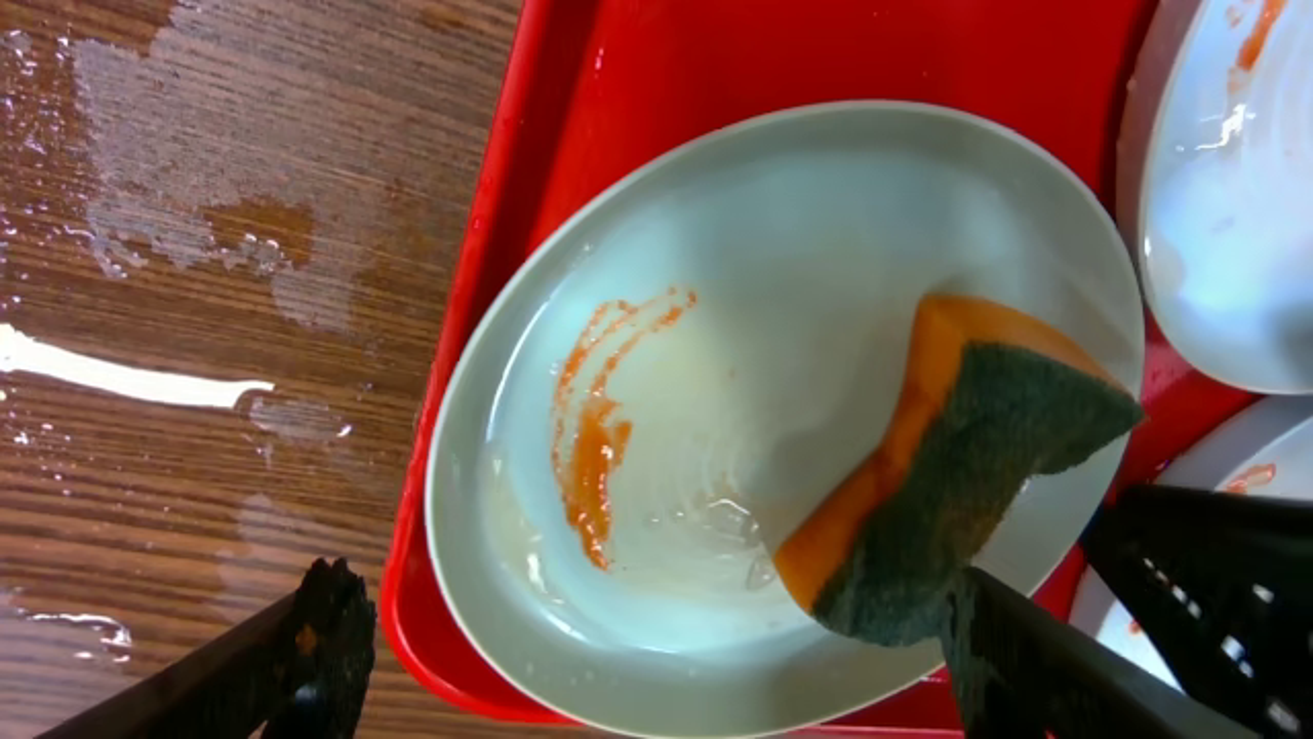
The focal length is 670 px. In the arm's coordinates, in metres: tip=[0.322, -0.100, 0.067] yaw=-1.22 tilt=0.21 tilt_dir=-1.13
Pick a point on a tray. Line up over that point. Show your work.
Tray: pixel (637, 72)
Going straight down, the gripper lands at: (591, 379)
Gap right in the picture: about 0.012 m
Gap up in the picture: about 0.069 m
Picture right, in the arm's axes = (cos(yaw), sin(yaw)) = (cos(-1.22), sin(-1.22)) = (0.344, -0.939)
Picture up, in the arm's axes = (-sin(yaw), cos(yaw)) = (0.939, 0.344)
Move = gap right * picture right + gap up * picture up = 0.012 * (0.344, -0.939) + 0.069 * (0.939, 0.344) = (0.069, 0.012) m
New position = tip + move = (0.322, -0.100) + (0.069, 0.012) = (0.391, -0.088) m
Distance to move = sqrt(0.069^2 + 0.012^2) = 0.070 m
Lined up before the move (within 0.02 m)? 0.070 >= 0.02, so no
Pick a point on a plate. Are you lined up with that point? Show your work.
Plate: pixel (741, 269)
Going straight down, the gripper lands at: (591, 379)
Gap right in the picture: about 0.036 m
Gap up in the picture: about 0.026 m
Picture right, in the arm's axes = (cos(yaw), sin(yaw)) = (cos(-1.22), sin(-1.22)) = (0.344, -0.939)
Picture up, in the arm's axes = (-sin(yaw), cos(yaw)) = (0.939, 0.344)
Move = gap right * picture right + gap up * picture up = 0.036 * (0.344, -0.939) + 0.026 * (0.939, 0.344) = (0.037, -0.025) m
New position = tip + move = (0.322, -0.100) + (0.037, -0.025) = (0.359, -0.125) m
Distance to move = sqrt(0.037^2 + (-0.025)^2) = 0.045 m
Lined up (within 0.02 m)? 0.045 >= 0.02, so no
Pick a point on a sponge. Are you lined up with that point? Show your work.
Sponge: pixel (1014, 407)
Going straight down, the gripper lands at: (591, 379)
Gap right in the picture: about 0.094 m
Gap up in the picture: about 0.000 m
Picture right, in the arm's axes = (cos(yaw), sin(yaw)) = (cos(-1.22), sin(-1.22)) = (0.344, -0.939)
Picture up, in the arm's axes = (-sin(yaw), cos(yaw)) = (0.939, 0.344)
Move = gap right * picture right + gap up * picture up = 0.094 * (0.344, -0.939) + 0.000 * (0.939, 0.344) = (0.032, -0.088) m
New position = tip + move = (0.322, -0.100) + (0.032, -0.088) = (0.354, -0.188) m
Distance to move = sqrt(0.032^2 + (-0.088)^2) = 0.094 m
Lined up (within 0.02 m)? 0.094 >= 0.02, so no
